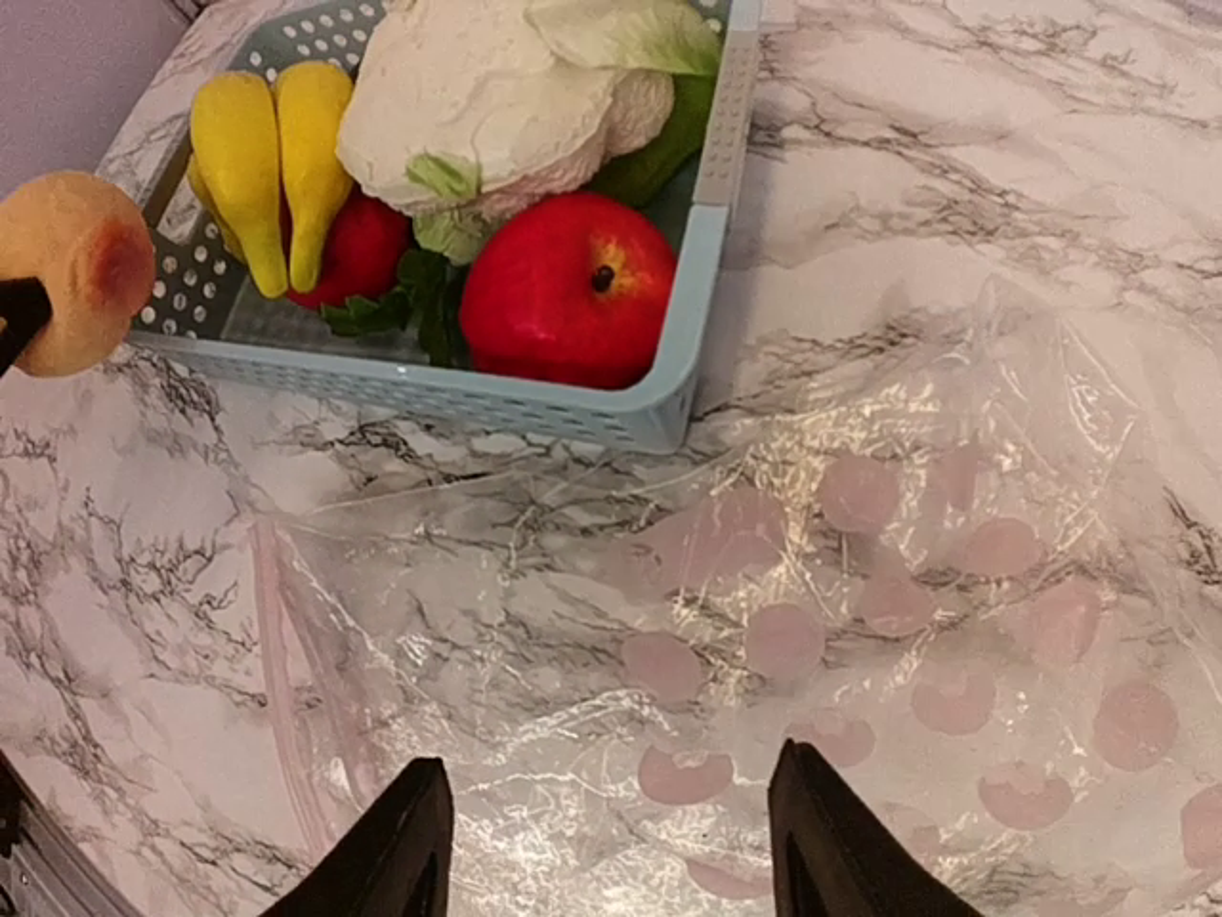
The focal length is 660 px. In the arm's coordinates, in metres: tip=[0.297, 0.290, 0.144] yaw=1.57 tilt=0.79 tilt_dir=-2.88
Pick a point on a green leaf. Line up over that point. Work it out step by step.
Green leaf: pixel (663, 37)
Spot straight below the gripper: (702, 706)
Gap right in the picture ≈ 0.011 m (measured in the arm's xy plane; from this camera angle, the point appears left of the landing spot)
Gap up in the picture ≈ 0.200 m
Picture right, in the arm's axes = (cos(yaw), sin(yaw)) = (cos(1.57), sin(1.57)) = (0.001, 1.000)
Picture up, in the arm's axes = (-sin(yaw), cos(yaw)) = (-1.000, 0.001)
Move = gap right × picture right + gap up × picture up = 0.011 × (0.001, 1.000) + 0.200 × (-1.000, 0.001) = (-0.200, 0.011) m
New position = tip + move = (0.297, 0.290) + (-0.200, 0.011) = (0.097, 0.301) m
Length of the move = √((-0.200)² + 0.011²) = 0.200 m
Already lined up (within 0.02 m)? 0.200 ≥ 0.02, so no
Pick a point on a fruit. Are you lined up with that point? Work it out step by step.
Fruit: pixel (312, 90)
Spot straight below the gripper: (702, 706)
Gap right in the picture ≈ -0.124 m
Gap up in the picture ≈ 0.219 m
Picture right, in the arm's axes = (cos(yaw), sin(yaw)) = (cos(1.57), sin(1.57)) = (0.001, 1.000)
Picture up, in the arm's axes = (-sin(yaw), cos(yaw)) = (-1.000, 0.001)
Move = gap right × picture right + gap up × picture up = -0.124 × (0.001, 1.000) + 0.219 × (-1.000, 0.001) = (-0.219, -0.124) m
New position = tip + move = (0.297, 0.290) + (-0.219, -0.124) = (0.078, 0.166) m
Length of the move = √((-0.219)² + (-0.124)²) = 0.252 m
Lined up (within 0.02 m)? 0.252 ≥ 0.02, so no
